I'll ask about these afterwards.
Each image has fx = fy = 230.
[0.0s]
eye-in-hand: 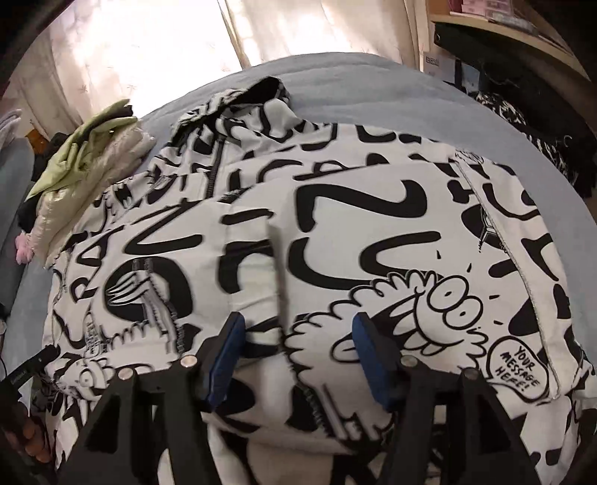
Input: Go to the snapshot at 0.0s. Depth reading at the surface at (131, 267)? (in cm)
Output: 15.4 centimetres
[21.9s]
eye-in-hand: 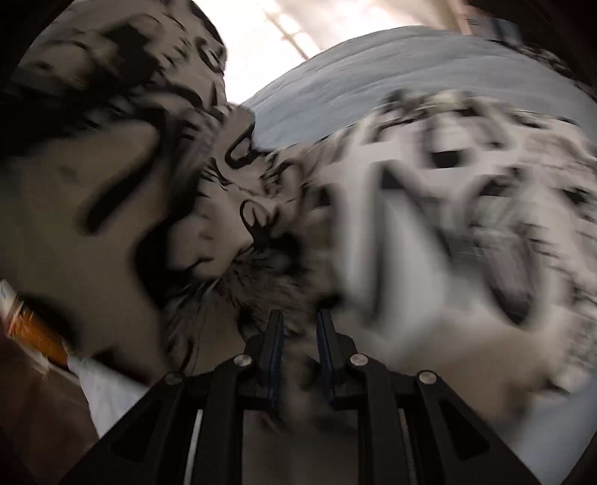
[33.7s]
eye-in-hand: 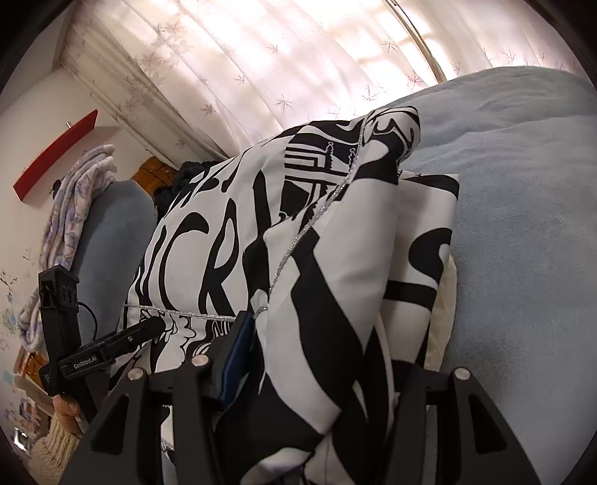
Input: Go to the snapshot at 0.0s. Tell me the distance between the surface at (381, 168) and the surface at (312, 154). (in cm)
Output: 7.7 centimetres
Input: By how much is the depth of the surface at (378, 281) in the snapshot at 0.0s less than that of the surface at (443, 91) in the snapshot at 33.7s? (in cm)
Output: 27.8 centimetres
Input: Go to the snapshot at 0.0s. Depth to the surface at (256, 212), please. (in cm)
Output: 16.6 centimetres
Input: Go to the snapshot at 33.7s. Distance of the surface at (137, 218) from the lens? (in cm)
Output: 53.1 centimetres
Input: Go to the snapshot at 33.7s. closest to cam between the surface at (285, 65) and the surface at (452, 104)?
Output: The surface at (452, 104)
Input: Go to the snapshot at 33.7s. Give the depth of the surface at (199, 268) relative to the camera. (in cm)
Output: 16.3 centimetres
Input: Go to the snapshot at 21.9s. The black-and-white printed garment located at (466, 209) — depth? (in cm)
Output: 11.7 centimetres
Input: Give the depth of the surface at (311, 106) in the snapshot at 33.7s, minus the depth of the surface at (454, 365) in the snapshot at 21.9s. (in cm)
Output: 63.8 centimetres
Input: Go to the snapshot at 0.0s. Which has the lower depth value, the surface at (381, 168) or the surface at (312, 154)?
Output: The surface at (381, 168)
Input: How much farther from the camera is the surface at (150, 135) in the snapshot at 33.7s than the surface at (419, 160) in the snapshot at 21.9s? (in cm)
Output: 77.3 centimetres
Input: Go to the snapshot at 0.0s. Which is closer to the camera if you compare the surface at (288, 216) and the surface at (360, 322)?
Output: The surface at (360, 322)
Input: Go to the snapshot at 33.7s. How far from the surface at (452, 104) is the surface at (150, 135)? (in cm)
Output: 135.1 centimetres
